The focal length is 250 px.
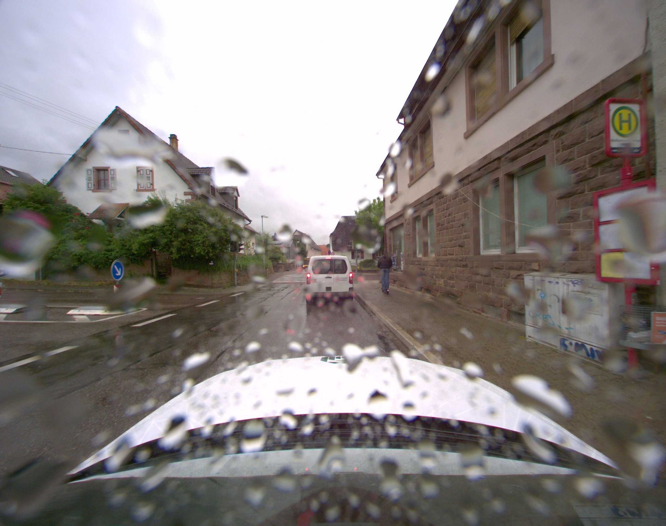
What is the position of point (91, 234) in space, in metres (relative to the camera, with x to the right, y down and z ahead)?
(-15.10, -1.65, 15.26)

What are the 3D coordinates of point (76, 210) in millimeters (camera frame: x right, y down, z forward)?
(-16719, -3255, 15980)

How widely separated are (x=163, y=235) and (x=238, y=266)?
231 inches

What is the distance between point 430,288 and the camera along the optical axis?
343 inches

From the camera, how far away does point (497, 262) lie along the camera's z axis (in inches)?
210

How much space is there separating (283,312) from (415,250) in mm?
6033

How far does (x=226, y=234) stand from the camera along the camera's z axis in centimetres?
1479

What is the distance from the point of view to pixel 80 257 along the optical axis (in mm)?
14189

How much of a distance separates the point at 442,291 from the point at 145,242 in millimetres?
13927

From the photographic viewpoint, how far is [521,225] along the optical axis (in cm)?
502

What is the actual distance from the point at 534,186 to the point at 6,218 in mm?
24282

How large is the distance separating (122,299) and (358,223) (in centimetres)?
3100

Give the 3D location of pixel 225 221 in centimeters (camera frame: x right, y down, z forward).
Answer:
(-687, -241, 1521)

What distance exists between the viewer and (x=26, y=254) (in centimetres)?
1446

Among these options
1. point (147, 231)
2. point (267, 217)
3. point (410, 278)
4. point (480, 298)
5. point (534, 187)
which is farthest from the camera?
point (267, 217)

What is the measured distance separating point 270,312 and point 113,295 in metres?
5.04

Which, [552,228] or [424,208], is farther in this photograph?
[424,208]

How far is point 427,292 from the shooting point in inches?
364

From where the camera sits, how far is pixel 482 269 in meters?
5.85

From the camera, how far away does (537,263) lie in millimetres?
4345

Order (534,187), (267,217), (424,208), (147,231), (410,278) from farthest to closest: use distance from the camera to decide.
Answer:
1. (267,217)
2. (147,231)
3. (410,278)
4. (424,208)
5. (534,187)

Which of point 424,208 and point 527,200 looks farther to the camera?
point 424,208

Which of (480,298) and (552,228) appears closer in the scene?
(552,228)
